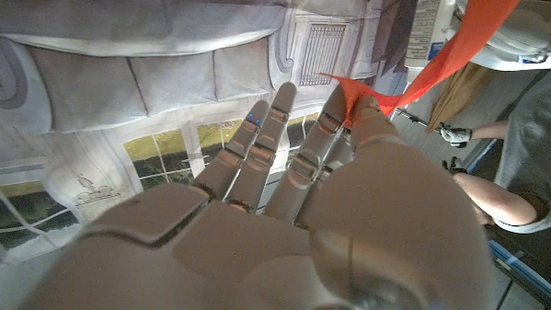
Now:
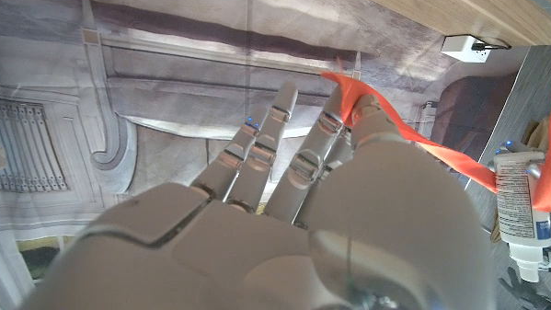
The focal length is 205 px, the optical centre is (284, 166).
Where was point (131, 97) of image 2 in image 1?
out of view
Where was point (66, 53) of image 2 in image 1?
out of view
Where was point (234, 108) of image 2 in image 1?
[149, 13]
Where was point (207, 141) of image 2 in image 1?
[128, 60]
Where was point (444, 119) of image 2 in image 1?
[390, 13]
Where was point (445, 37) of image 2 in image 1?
out of view
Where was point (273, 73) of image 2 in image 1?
out of view
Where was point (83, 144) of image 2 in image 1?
out of view
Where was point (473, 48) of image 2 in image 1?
out of view
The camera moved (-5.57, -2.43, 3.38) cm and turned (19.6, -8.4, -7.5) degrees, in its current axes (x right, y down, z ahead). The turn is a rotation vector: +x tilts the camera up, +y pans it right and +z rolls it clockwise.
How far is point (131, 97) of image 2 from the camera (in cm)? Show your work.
In image 1: out of view, so can't triangulate
Estimated depth ≈ 44.5 cm
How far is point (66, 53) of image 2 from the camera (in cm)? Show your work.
In image 1: out of view, so can't triangulate
Estimated depth ≈ 39.0 cm
